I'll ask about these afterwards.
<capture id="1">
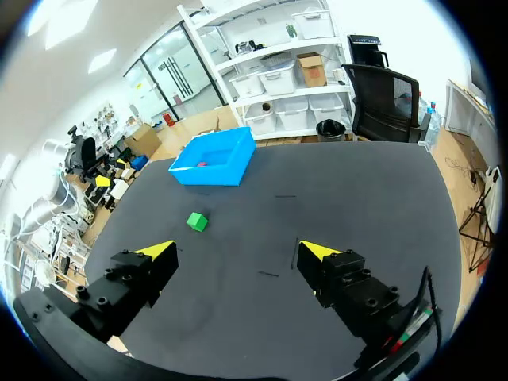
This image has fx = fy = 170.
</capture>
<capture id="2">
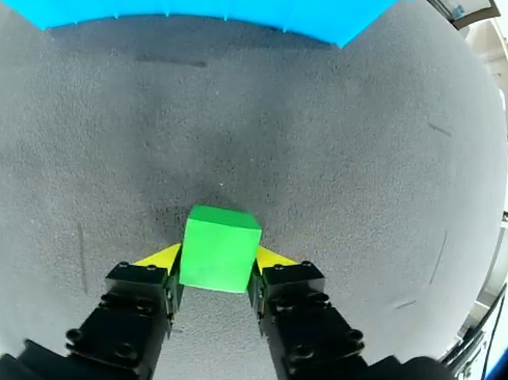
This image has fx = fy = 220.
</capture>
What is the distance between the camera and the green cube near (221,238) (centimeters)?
approx. 8 cm
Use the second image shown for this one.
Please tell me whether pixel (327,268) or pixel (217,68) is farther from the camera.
pixel (327,268)
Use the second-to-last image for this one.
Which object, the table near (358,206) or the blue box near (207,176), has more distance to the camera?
the blue box
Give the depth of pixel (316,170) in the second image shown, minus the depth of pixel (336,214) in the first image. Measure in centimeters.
-16 cm
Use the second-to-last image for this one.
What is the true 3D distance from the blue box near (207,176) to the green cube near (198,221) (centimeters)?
approx. 13 cm
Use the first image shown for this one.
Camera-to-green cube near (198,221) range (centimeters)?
approx. 35 cm
